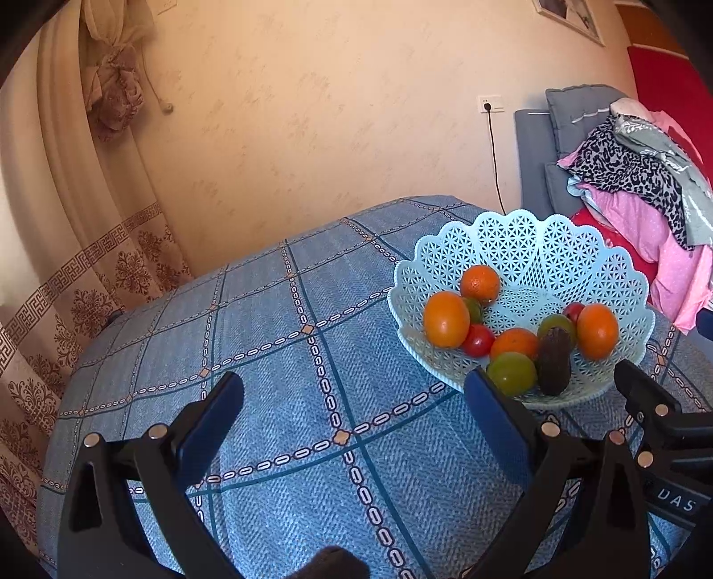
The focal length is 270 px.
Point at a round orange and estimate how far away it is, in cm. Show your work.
Pixel: (446, 316)
Edges: (446, 291), (446, 348)
Span in pixels = 348 − 291 = 57 px
True span ≈ 4.0 cm
Depth = focal length × true span / span in pixels = 270 × 4.0 / 57 = 18.9 cm
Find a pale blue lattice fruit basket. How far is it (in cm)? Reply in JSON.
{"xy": [551, 264], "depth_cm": 21.9}
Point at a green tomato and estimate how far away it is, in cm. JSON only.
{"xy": [513, 373], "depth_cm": 13.0}
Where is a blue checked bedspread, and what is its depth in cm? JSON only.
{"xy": [347, 447], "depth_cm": 16.8}
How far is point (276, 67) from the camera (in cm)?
72.5
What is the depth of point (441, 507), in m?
0.12
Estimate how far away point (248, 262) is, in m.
0.47
